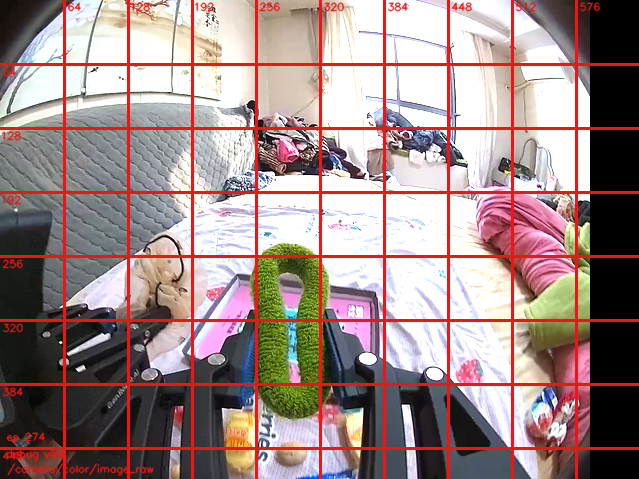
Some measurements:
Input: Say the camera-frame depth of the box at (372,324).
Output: 15.0 inches
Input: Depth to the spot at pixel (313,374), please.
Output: 3.4 inches
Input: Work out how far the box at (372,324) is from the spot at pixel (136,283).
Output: 14.6 inches
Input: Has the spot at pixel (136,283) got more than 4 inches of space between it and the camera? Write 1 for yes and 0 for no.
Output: 1
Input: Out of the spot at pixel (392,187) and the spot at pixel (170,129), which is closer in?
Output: The spot at pixel (170,129)
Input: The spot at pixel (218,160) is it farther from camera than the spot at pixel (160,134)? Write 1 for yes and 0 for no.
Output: 1
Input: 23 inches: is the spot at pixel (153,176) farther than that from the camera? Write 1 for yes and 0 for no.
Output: 1
